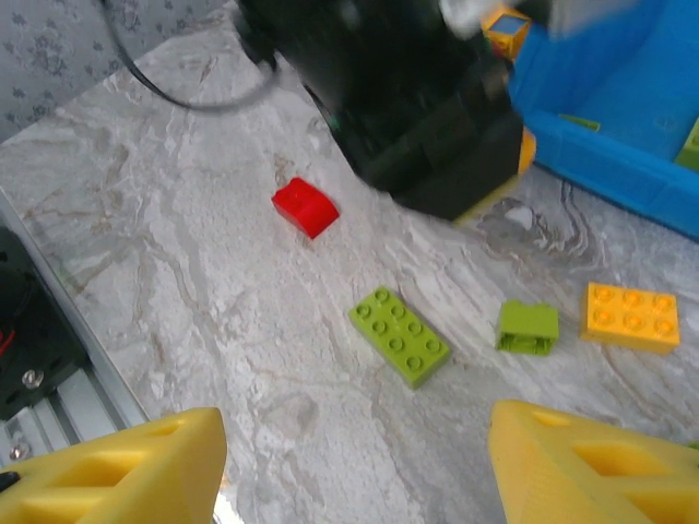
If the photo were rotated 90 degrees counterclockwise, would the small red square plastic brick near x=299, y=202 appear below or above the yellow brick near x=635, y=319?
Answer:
Below
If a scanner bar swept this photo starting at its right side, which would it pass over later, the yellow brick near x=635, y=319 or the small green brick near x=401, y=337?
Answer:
The small green brick
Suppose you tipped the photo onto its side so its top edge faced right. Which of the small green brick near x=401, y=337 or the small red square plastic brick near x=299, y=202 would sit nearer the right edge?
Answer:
The small red square plastic brick
